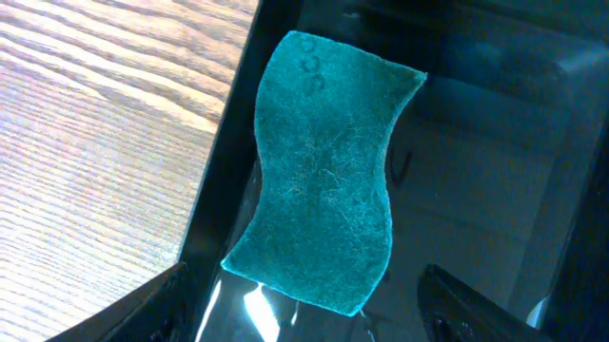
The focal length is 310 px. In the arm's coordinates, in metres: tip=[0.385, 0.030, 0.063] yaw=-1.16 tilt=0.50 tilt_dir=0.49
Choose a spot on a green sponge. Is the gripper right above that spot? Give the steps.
Green sponge: at (311, 250)
Spot straight below the gripper: (308, 252)
Offset right in the picture ≈ 0.001 m
Offset up in the picture ≈ 0.001 m
Picture right, in the arm's axes = (cos(yaw), sin(yaw)) = (cos(-1.16), sin(-1.16)) = (0.399, -0.917)
Picture up, in the arm's axes = (-sin(yaw), cos(yaw)) = (0.917, 0.399)
Move = offset right × picture right + offset up × picture up = 0.001 × (0.399, -0.917) + 0.001 × (0.917, 0.399) = (0.001, -0.001) m
New position = tip + move = (0.385, 0.030) + (0.001, -0.001) = (0.386, 0.029) m
Length of the move = √(0.001² + (-0.001)²) = 0.001 m
Lined up (within 0.02 m)? 0.001 < 0.02, so yes
